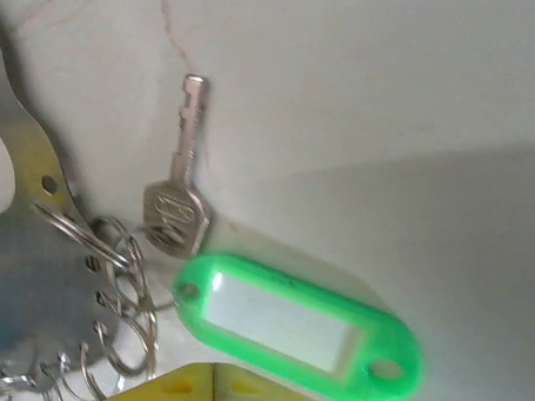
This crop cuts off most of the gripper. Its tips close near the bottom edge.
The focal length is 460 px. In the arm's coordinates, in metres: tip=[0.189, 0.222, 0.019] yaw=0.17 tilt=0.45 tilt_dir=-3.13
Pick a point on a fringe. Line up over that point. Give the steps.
Fringe: at (115, 359)
Where the gripper would land: (226, 368)
Error right in the image ~ -0.031 m
Error up in the image ~ -0.009 m
Image right, in the arm's axes = (cos(yaw), sin(yaw)) = (cos(0.17), sin(0.17)) = (0.986, 0.169)
Image up, in the arm's axes = (-sin(yaw), cos(yaw)) = (-0.169, 0.986)
Move = error right * image right + error up * image up = -0.031 * (0.986, 0.169) + (-0.009) * (-0.169, 0.986) = (-0.029, -0.014) m
Goal = tip + move = (0.189, 0.222) + (-0.029, -0.014) = (0.160, 0.208) m
Length of the move = sqrt((-0.029)**2 + (-0.014)**2) = 0.032 m
Already lined up (within 0.02 m)? 0.032 >= 0.02, so no
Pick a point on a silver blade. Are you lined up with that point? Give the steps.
Silver blade: at (186, 142)
Where the gripper would land: (226, 368)
Error right in the image ~ -0.009 m
Error up in the image ~ 0.048 m
Image right, in the arm's axes = (cos(yaw), sin(yaw)) = (cos(0.17), sin(0.17)) = (0.986, 0.169)
Image up, in the arm's axes = (-sin(yaw), cos(yaw)) = (-0.169, 0.986)
Move = error right * image right + error up * image up = -0.009 * (0.986, 0.169) + 0.048 * (-0.169, 0.986) = (-0.017, 0.046) m
Goal = tip + move = (0.189, 0.222) + (-0.017, 0.046) = (0.172, 0.268) m
Length of the move = sqrt((-0.017)**2 + 0.046**2) = 0.049 m
Lined up (within 0.02 m)? 0.049 >= 0.02, so no
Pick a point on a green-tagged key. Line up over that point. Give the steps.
Green-tagged key: at (298, 329)
Where the gripper would land: (226, 368)
Error right in the image ~ 0.015 m
Error up in the image ~ 0.014 m
Image right, in the arm's axes = (cos(yaw), sin(yaw)) = (cos(0.17), sin(0.17)) = (0.986, 0.169)
Image up, in the arm's axes = (-sin(yaw), cos(yaw)) = (-0.169, 0.986)
Move = error right * image right + error up * image up = 0.015 * (0.986, 0.169) + 0.014 * (-0.169, 0.986) = (0.012, 0.016) m
Goal = tip + move = (0.189, 0.222) + (0.012, 0.016) = (0.201, 0.238) m
Length of the move = sqrt(0.012**2 + 0.016**2) = 0.02000 m
Already lined up (within 0.02 m)? 0.02000 >= 0.02, so no
